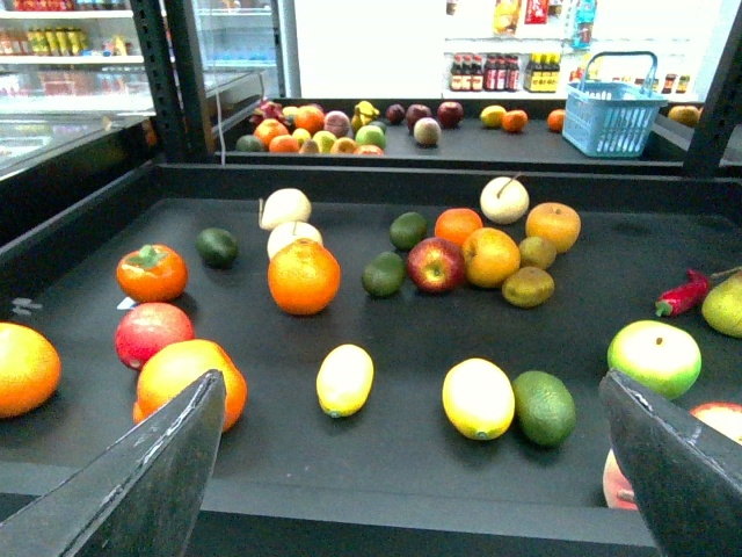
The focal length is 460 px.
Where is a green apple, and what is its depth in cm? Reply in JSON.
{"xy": [655, 356], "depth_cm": 46.9}
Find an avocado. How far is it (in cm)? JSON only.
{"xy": [543, 406], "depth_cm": 43.9}
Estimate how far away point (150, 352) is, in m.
0.505
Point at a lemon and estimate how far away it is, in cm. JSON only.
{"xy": [479, 396], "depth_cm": 43.9}
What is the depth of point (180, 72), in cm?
111.4
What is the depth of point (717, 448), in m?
0.073
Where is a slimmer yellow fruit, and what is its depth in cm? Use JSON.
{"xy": [344, 378], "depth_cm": 47.8}
